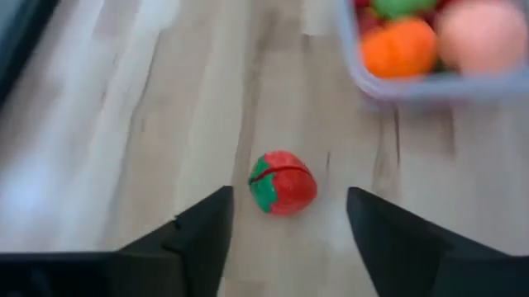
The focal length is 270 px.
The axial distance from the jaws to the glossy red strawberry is 0.062 metres.
